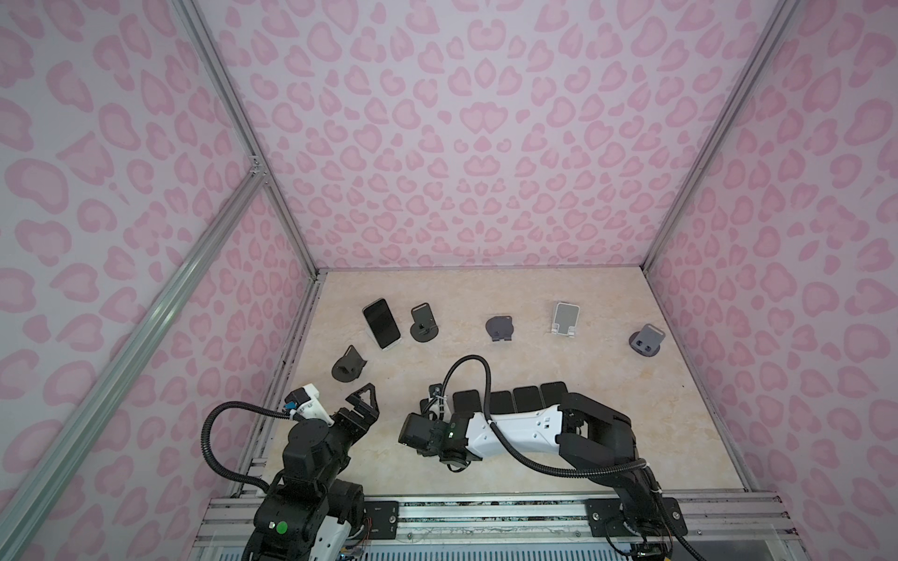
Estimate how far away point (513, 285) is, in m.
1.178
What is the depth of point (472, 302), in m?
1.140
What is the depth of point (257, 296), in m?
0.955
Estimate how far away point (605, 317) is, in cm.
110.7
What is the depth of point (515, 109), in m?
0.875
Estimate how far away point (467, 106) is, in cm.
86.6
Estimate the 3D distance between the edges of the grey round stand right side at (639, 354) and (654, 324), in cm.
9.4
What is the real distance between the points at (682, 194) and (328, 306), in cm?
113.5
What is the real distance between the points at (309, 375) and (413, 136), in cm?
70.5
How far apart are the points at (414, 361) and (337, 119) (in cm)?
66.3
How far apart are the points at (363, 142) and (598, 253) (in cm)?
83.9
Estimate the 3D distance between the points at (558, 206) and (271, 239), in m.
0.864
